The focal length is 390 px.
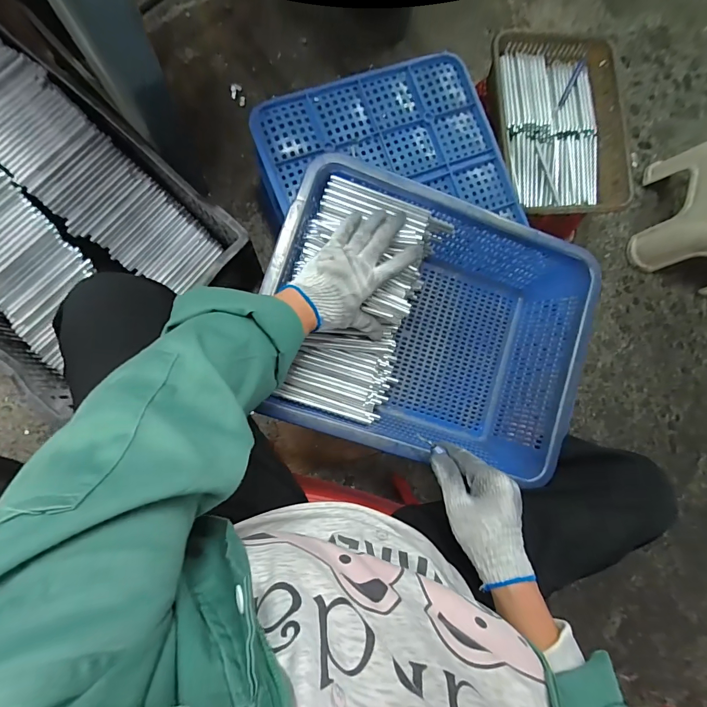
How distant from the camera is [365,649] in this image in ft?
0.678

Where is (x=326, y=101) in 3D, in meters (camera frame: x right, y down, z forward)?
(-0.045, -0.424, 0.653)

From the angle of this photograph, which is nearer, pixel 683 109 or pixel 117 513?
pixel 117 513

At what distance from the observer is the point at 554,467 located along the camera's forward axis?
506 mm

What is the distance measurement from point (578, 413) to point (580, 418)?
0.012 m

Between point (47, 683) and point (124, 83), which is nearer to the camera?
point (47, 683)

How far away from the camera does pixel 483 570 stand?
359 millimetres

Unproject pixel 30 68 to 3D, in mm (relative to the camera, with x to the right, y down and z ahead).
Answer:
(-514, -452, 618)

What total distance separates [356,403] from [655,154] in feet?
3.645

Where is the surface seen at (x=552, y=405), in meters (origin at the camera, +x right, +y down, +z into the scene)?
(0.276, 0.073, 0.540)

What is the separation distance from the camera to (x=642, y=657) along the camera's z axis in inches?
34.14

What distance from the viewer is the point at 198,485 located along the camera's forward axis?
21.2cm

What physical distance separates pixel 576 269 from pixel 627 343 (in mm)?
535

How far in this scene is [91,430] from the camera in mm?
214

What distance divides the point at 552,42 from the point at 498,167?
0.354 meters

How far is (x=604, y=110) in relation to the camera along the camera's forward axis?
81.6 centimetres

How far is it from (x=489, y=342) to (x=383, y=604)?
48.4cm

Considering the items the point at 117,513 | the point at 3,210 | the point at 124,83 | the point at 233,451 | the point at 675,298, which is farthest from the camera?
the point at 675,298

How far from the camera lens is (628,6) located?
110.2 cm

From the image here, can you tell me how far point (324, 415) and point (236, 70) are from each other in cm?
83.9

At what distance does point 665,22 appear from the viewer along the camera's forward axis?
1.100 metres

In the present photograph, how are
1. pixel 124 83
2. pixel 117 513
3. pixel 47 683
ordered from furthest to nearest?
pixel 124 83
pixel 117 513
pixel 47 683

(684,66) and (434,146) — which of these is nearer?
(434,146)
